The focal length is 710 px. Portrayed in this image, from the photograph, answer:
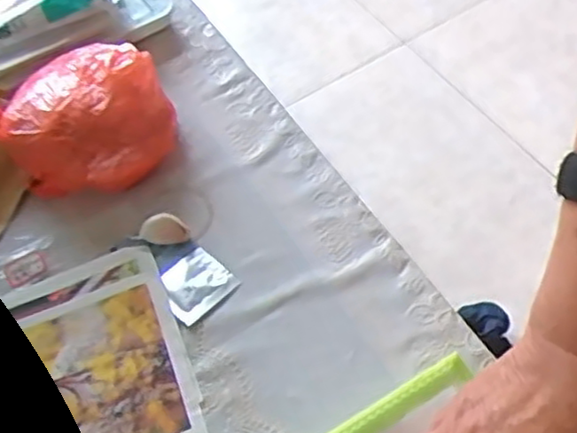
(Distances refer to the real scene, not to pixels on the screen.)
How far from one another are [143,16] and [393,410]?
42.9 centimetres

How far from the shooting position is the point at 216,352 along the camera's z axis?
48.9cm

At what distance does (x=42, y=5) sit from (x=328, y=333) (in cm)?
39.7

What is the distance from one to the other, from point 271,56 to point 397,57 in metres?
0.258

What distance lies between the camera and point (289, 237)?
1.757 feet

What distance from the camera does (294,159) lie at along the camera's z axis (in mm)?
575

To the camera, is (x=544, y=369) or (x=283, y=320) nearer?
(x=544, y=369)

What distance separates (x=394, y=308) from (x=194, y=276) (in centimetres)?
14.6

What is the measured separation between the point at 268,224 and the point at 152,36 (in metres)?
0.236

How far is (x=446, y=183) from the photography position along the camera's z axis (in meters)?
1.212

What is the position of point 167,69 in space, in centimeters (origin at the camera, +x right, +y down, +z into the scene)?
(-10.9, -13.2, 64.7)

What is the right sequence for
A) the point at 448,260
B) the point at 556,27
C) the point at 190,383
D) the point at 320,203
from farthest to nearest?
the point at 556,27
the point at 448,260
the point at 320,203
the point at 190,383

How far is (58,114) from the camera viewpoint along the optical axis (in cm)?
55.1

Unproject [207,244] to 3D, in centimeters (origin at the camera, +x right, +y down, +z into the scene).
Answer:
(-6.0, 2.1, 53.8)

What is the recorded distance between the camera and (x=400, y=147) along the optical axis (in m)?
1.257

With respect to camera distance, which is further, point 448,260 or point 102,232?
point 448,260

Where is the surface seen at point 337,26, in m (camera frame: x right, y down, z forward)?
(0.098, -0.383, 1.432)

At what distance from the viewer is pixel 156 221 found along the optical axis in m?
0.537

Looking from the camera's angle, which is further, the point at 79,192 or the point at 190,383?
the point at 79,192

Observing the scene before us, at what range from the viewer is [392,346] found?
476 millimetres

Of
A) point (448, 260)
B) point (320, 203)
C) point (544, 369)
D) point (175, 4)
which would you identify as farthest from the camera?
point (448, 260)

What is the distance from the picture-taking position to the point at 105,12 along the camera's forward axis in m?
0.648

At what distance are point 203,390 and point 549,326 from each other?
0.233m
